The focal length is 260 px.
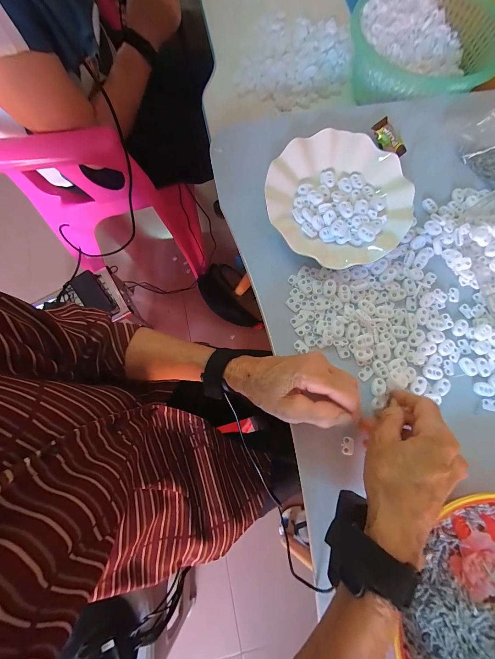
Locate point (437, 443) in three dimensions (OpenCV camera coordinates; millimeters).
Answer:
(151, 90, 201)

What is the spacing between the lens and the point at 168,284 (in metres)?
1.122

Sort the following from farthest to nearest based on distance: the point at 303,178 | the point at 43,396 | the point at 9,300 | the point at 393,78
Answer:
the point at 393,78
the point at 303,178
the point at 9,300
the point at 43,396

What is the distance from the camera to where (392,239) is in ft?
1.038

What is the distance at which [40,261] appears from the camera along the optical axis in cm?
112.2

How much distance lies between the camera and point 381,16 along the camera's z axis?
0.402 metres

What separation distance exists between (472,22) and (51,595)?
86.7 centimetres

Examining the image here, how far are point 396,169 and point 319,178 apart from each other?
102mm

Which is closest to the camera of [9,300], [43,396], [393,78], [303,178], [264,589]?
[43,396]

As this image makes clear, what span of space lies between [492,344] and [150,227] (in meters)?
1.173

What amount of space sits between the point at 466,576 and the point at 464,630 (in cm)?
4.0

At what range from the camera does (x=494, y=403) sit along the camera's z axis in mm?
288

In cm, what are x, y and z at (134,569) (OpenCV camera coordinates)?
(-14.9, 31.7, 34.0)

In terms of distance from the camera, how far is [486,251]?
31.7 cm

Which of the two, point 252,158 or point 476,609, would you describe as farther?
point 252,158

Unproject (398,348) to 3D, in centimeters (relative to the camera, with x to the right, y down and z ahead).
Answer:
(17.8, 2.2, 30.1)

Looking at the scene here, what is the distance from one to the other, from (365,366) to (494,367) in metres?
0.151

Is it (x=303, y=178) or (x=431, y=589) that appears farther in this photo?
(x=303, y=178)

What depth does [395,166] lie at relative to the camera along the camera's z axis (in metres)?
0.340

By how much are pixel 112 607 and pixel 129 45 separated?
116.1cm

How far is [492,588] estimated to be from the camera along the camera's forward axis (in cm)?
23.8

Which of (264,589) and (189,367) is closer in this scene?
(189,367)

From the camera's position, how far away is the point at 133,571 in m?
0.340
